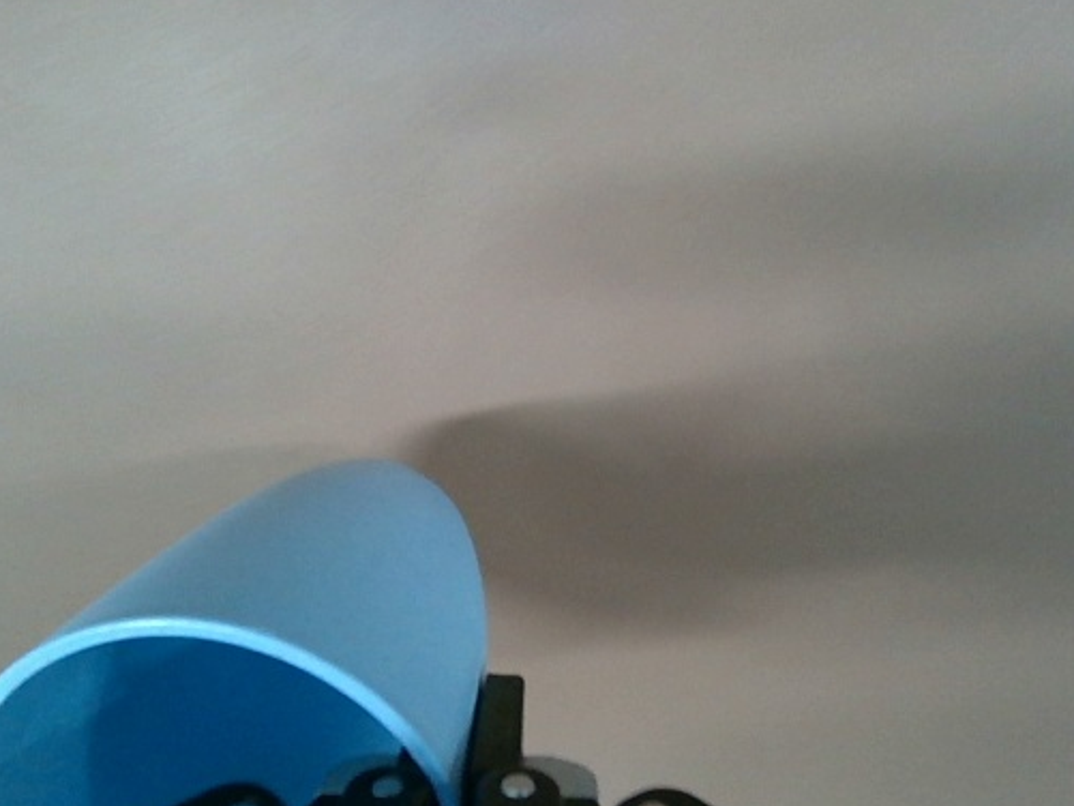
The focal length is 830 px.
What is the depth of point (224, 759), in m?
0.17
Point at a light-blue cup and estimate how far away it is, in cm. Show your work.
Pixel: (305, 639)
Edges: (9, 667), (475, 701)
Span in pixels = √((475 − 9)² + (701 − 667)²) = 467 px
Real span ≈ 6.8 cm
Distance = focal length × real span / span in pixels = 830 × 6.8 / 467 = 12.1 cm
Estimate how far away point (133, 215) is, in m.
0.24
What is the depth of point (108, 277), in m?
0.24
